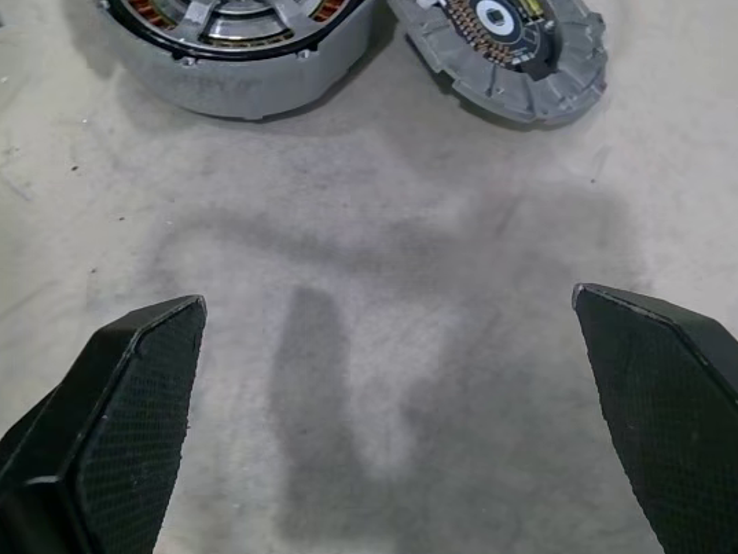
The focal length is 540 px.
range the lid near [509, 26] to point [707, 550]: 17.4 cm
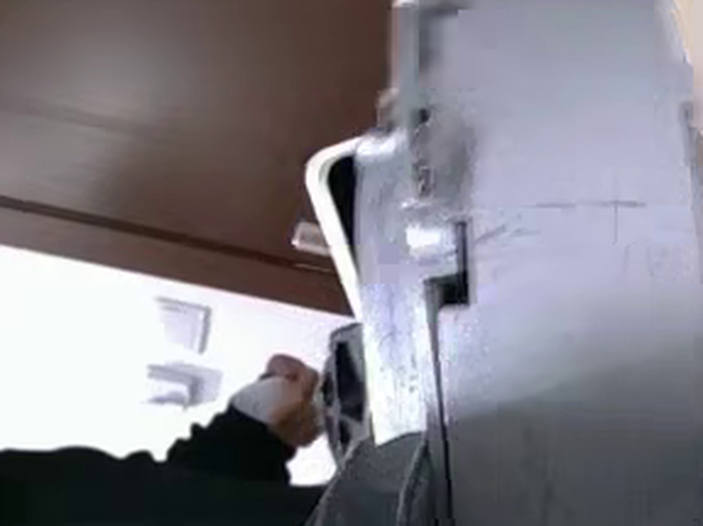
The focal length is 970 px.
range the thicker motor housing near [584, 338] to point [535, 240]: 1.1 cm
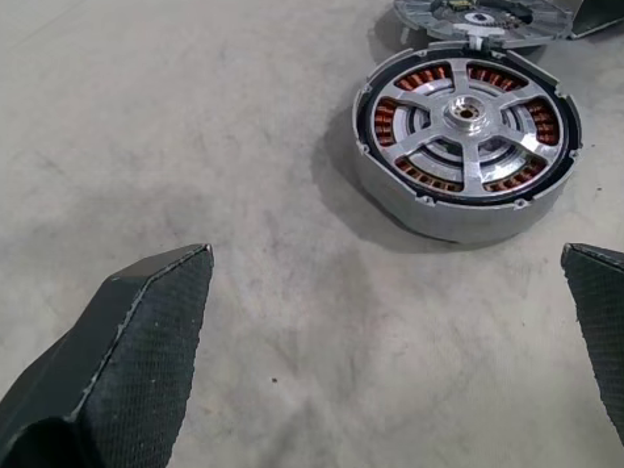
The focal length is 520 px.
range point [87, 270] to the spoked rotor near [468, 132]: 15.9 cm
